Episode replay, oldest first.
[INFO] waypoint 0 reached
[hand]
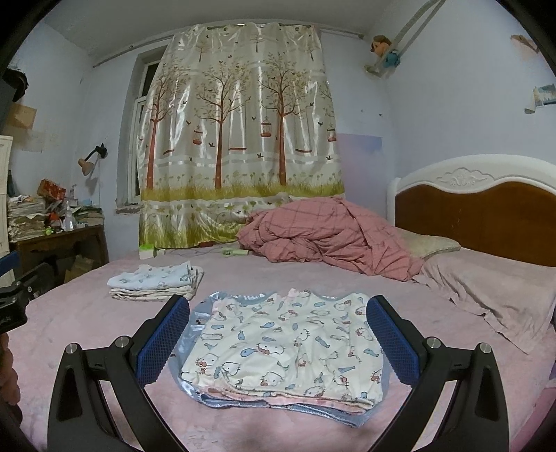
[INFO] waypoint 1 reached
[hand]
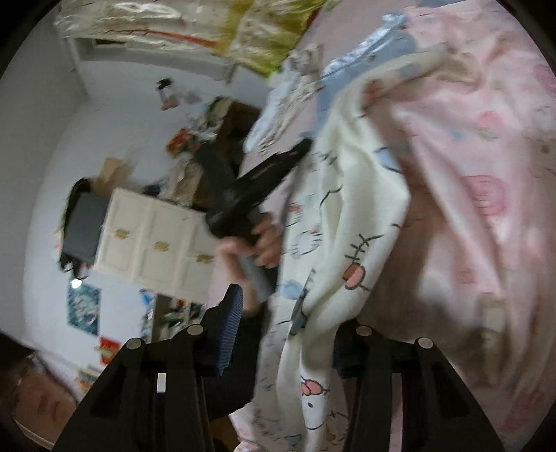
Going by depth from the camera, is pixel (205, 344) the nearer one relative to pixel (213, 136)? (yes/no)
yes
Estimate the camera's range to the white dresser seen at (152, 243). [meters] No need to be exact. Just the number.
1.37
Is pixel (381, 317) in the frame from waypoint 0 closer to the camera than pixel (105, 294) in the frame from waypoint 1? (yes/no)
yes
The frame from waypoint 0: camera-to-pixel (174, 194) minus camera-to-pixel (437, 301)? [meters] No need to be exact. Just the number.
0.77
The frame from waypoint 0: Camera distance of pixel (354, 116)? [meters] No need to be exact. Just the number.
1.45
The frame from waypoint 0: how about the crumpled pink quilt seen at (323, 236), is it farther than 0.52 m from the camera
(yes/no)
yes
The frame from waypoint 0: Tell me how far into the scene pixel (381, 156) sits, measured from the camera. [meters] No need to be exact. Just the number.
1.50
